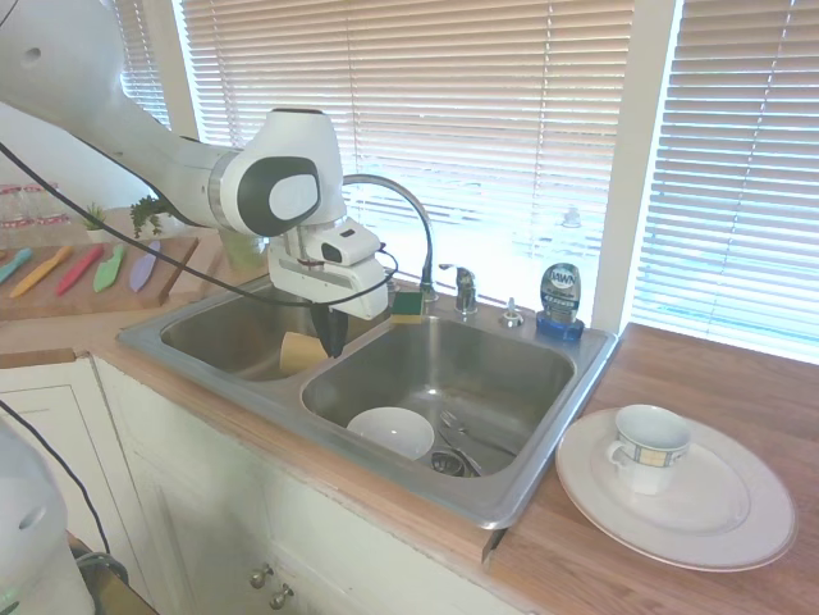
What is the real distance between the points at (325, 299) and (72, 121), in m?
0.358
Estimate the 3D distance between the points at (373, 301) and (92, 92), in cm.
36.0
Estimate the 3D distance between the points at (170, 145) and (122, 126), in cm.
6.1
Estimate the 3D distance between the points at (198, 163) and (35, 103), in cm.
19.6
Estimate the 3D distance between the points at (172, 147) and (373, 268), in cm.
26.1
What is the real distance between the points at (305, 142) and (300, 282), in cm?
21.0
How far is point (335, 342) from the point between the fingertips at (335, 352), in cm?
3.6
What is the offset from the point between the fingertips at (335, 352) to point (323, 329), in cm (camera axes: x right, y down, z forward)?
-1.5, -3.6, -2.5
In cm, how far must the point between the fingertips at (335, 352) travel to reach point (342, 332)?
4.9
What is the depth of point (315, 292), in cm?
69.4
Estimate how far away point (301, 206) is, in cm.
55.4
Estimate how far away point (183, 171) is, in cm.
55.5
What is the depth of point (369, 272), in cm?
62.8
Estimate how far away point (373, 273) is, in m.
0.632
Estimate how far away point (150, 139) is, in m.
0.521
